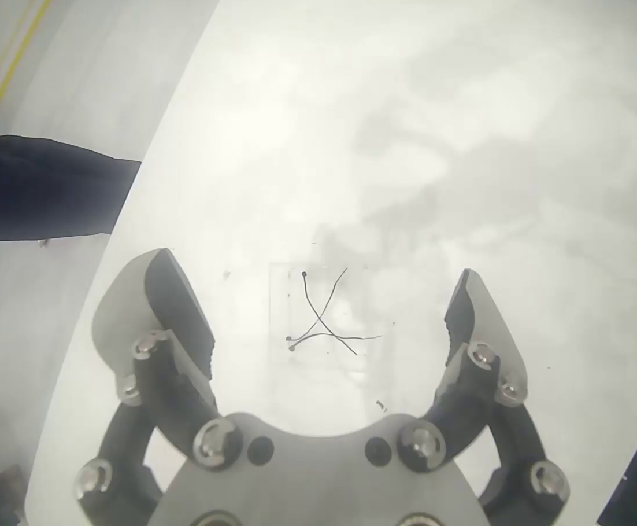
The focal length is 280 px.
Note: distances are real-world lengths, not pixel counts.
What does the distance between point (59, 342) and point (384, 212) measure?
5.627 feet

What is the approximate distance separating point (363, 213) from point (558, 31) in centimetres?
26.1

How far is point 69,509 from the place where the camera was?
1.150 ft

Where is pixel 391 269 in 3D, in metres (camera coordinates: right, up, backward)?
(0.070, -0.007, -0.265)

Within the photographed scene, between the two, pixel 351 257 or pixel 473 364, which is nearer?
pixel 473 364

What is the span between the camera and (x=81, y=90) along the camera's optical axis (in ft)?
4.721

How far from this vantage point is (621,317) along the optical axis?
0.211 metres

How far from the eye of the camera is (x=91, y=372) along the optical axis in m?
0.350

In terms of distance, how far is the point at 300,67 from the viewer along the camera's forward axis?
0.308m

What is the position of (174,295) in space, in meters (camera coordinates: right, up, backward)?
(-0.051, -0.012, -0.099)

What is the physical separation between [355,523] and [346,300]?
0.744ft

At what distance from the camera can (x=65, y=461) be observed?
0.355m

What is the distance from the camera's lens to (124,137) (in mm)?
1312

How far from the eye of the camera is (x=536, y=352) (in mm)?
227

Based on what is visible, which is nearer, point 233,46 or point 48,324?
point 233,46

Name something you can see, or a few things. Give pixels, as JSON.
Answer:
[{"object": "shallow clear tray", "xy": [280, 300]}]

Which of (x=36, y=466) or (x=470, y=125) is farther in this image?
(x=36, y=466)

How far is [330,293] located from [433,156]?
0.168 m
